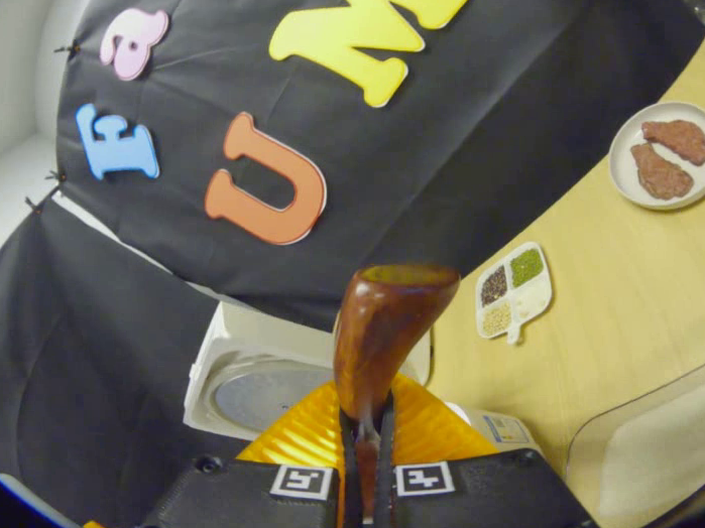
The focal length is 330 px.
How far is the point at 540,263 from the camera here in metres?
0.475

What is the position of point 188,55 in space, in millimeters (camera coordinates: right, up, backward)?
(-391, 542, -531)

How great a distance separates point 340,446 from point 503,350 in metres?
0.469

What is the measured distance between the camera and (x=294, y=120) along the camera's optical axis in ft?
1.992

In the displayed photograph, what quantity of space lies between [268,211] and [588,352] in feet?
2.344

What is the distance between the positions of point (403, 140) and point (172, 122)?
56.3 cm

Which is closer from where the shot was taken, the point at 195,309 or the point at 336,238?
the point at 336,238

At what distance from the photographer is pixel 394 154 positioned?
60.6 centimetres

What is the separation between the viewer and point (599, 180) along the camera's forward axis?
1.365ft

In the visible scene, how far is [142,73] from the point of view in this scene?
21.98 inches

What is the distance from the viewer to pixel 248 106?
1.975 feet

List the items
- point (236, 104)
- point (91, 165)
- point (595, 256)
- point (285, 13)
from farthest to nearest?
point (91, 165)
point (236, 104)
point (285, 13)
point (595, 256)

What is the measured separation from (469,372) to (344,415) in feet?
1.604

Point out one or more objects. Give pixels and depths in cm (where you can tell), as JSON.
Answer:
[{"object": "wooden spoon", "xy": [380, 332], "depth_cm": 8.6}, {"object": "cooker lid", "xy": [262, 390]}]

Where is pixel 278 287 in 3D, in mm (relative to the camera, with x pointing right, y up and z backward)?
(-197, -73, -854)

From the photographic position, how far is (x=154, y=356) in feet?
2.951

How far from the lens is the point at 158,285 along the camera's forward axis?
0.823m

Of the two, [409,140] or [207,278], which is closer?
[409,140]
